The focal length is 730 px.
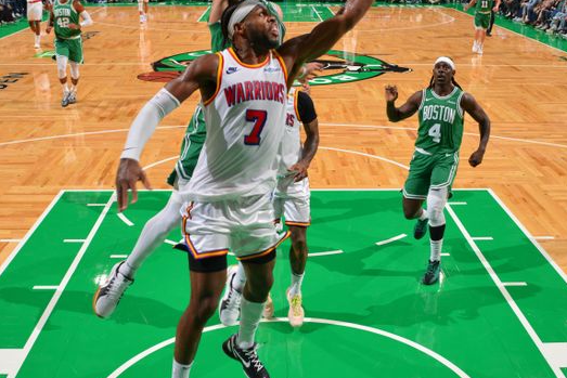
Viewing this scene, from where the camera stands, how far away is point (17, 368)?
4682mm

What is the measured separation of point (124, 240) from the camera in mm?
6616

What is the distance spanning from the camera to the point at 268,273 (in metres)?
3.70

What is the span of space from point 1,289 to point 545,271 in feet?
14.4

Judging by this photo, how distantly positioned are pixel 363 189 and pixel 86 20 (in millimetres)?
5750

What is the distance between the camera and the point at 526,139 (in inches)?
390

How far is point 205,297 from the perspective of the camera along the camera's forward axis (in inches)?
138

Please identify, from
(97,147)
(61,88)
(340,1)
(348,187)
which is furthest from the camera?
(340,1)

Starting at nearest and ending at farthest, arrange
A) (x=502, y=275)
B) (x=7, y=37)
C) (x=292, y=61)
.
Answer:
(x=292, y=61) → (x=502, y=275) → (x=7, y=37)

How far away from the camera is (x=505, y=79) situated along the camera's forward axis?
45.5ft

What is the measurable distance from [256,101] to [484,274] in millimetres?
3416

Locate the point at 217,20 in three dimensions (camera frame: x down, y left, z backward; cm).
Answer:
(-100, 39, -428)

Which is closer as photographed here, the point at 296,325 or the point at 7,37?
the point at 296,325

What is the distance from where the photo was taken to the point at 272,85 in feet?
11.0

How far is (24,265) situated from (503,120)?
7.38 meters

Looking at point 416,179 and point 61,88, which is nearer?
point 416,179

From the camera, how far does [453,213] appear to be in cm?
730

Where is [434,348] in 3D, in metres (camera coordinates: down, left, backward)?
(1.08, -1.02, -4.95)

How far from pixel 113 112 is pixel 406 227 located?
5.96m

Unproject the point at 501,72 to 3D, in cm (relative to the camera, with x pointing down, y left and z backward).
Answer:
(-237, -441, -1463)

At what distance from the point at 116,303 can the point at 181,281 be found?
4.60 ft

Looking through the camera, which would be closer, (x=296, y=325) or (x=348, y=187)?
(x=296, y=325)

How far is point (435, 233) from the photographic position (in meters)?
5.77
